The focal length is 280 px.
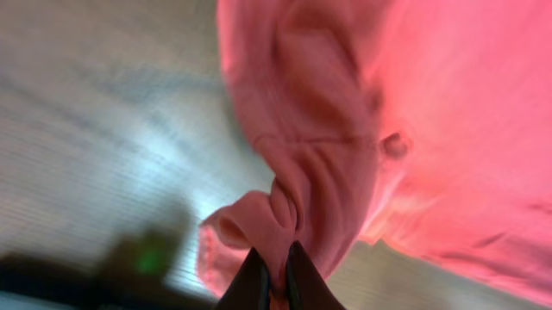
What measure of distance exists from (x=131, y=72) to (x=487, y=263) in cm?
39.9

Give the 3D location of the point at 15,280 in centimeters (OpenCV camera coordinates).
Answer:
(-20.9, 10.0, 22.2)

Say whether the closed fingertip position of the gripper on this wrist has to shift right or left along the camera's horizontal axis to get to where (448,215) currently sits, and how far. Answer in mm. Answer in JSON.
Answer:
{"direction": "right", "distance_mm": 173}

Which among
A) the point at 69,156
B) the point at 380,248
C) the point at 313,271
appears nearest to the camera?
the point at 313,271

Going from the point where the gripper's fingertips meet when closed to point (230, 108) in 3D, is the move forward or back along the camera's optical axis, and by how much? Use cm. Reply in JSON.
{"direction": "forward", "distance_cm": 12.5}

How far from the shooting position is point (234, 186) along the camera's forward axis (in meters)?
0.24

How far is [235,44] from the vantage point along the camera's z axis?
0.677 feet

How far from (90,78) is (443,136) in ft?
0.96

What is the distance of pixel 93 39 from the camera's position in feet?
0.63

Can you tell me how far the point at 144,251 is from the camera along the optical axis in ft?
0.77

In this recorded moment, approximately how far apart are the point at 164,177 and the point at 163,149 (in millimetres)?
23

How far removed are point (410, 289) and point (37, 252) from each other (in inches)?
13.84

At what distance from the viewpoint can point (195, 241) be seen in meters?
0.24

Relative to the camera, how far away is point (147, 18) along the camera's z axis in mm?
194

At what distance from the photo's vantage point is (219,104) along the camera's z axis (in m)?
0.22

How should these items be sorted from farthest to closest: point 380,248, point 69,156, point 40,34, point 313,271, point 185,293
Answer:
point 380,248 → point 185,293 → point 69,156 → point 40,34 → point 313,271

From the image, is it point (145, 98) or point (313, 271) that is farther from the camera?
point (145, 98)

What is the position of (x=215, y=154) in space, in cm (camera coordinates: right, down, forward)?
(-5.1, -0.1, 22.6)

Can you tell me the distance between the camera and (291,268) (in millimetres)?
71

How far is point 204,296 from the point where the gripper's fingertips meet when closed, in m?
0.20

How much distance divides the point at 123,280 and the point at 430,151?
0.977 ft

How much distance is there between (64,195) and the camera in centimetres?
21.3

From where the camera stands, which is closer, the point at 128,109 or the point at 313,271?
the point at 313,271

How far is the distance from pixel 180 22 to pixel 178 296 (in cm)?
23.1

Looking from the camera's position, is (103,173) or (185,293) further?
(185,293)

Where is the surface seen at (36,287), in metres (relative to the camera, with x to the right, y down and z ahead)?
(-0.197, 0.107, 0.226)

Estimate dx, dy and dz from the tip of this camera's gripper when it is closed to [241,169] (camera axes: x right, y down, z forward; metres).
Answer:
(-0.029, -0.022, 0.138)
